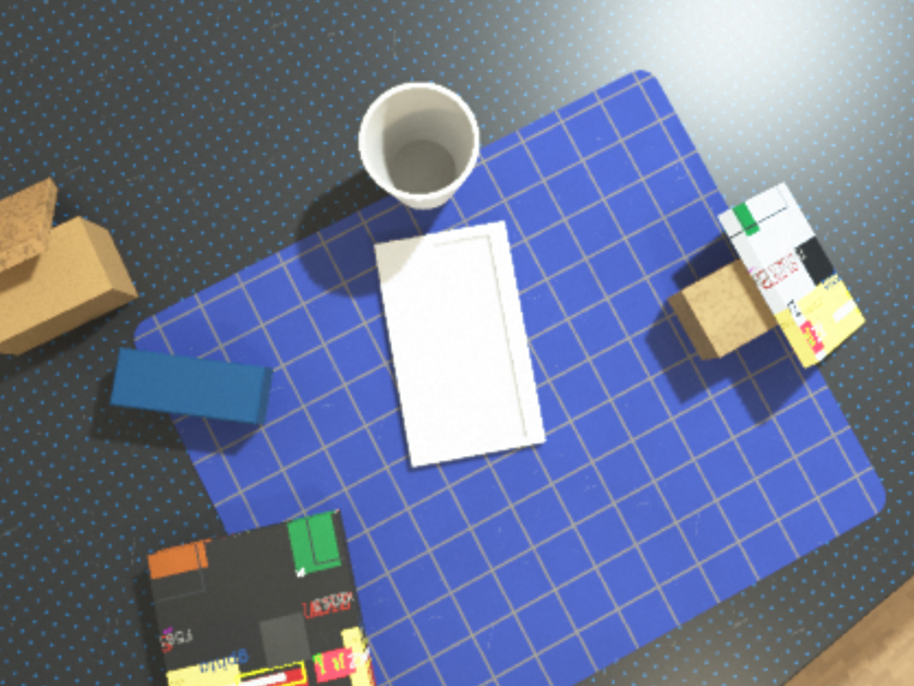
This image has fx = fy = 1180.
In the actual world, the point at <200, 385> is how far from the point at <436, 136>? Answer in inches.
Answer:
9.4
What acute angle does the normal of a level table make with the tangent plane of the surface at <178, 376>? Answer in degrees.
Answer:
90
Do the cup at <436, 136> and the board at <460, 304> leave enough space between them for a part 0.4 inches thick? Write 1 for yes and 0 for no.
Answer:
1
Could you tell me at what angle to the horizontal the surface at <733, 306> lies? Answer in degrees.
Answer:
0
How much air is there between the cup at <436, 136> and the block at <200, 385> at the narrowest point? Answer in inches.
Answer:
5.7
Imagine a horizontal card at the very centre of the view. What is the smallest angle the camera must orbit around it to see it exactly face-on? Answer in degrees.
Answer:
3
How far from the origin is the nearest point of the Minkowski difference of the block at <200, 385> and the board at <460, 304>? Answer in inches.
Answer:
3.4
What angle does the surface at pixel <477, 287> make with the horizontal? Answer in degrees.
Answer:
0
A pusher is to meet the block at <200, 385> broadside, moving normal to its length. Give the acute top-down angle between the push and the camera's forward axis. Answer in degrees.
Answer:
8
